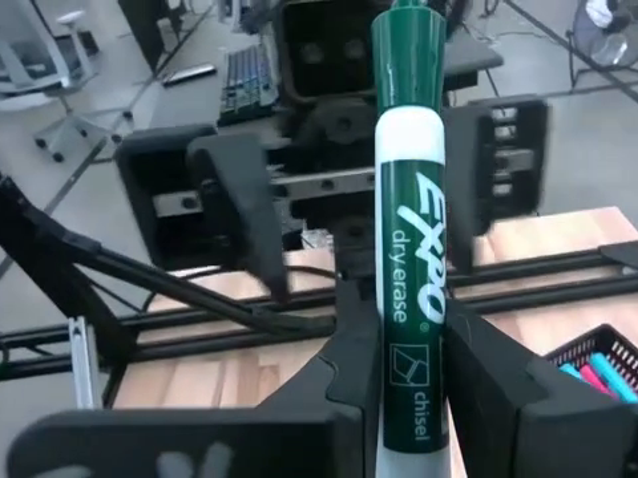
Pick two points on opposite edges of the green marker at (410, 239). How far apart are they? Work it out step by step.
Physical size: about 1.5 cm
Endpoints: (377, 240), (445, 239)
Size in pixels = sqrt((445 - 377)^2 + (240 - 239)^2) = 68 px
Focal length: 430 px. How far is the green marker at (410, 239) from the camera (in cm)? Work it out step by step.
Distance = focal length * physical size / size in pixels = 430 * 1.5 / 68 = 9.5 cm
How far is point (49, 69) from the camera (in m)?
2.636
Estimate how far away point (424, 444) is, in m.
0.089
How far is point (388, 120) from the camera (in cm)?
9.6
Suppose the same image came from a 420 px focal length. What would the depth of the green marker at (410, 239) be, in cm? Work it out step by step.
Distance = focal length * physical size / size in pixels = 420 * 1.5 / 68 = 9.3 cm
